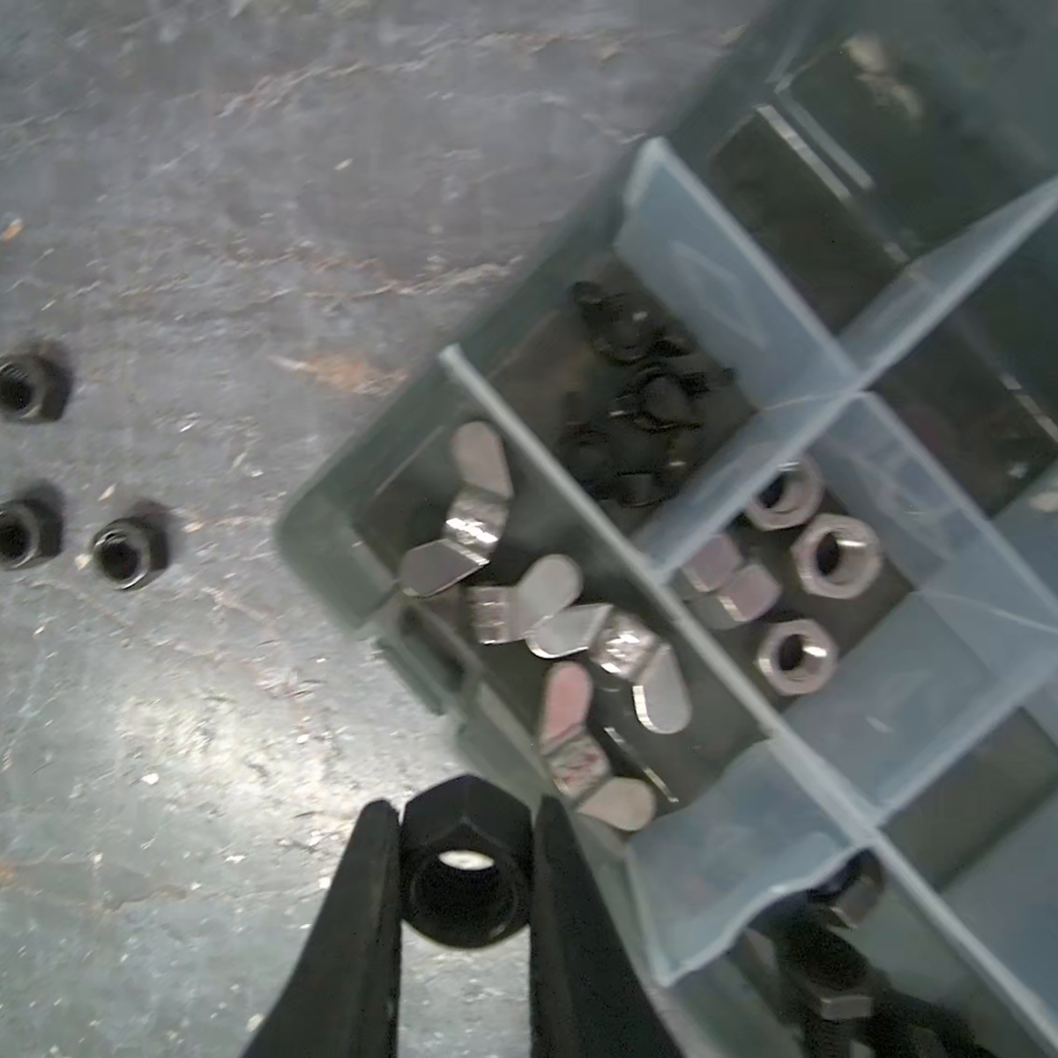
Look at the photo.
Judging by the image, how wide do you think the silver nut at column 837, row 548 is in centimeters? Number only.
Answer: 2.7
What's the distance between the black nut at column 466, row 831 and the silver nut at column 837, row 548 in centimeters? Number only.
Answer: 15.9
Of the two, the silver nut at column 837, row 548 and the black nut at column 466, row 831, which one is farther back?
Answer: silver nut
